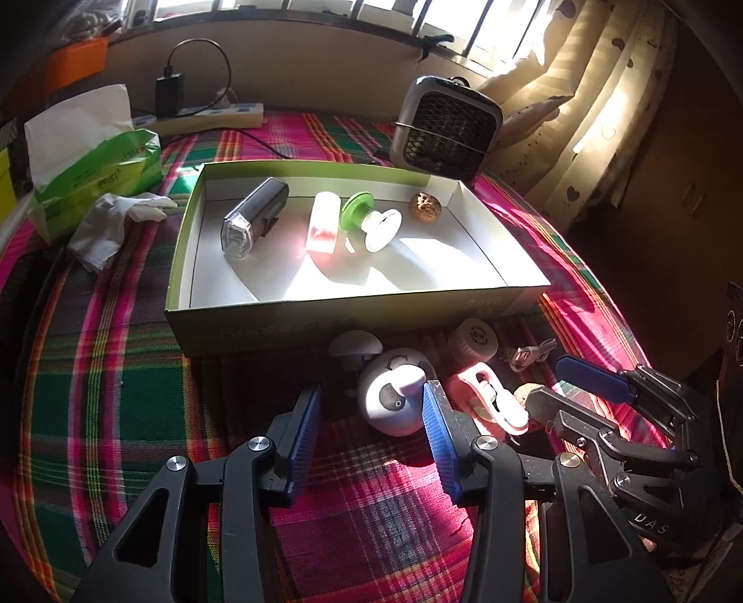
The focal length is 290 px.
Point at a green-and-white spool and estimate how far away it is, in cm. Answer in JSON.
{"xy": [372, 221], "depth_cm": 18.1}
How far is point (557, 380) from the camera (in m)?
0.181
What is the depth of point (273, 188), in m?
0.176
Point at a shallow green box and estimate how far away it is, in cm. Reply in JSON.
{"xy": [325, 320], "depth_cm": 13.0}
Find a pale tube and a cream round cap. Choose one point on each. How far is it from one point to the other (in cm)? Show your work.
Pale tube: at (323, 223), depth ≈ 17.3 cm
Cream round cap: at (474, 343), depth ≈ 15.3 cm
Offset across the image ≈ 11.5 cm
Depth offset = 17.3 - 15.3 = 2.0 cm
Straight-line distance = sqrt(offset across the image^2 + depth offset^2) = sqrt(11.5^2 + 2.0^2) = 11.7 cm
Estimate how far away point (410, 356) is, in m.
0.133
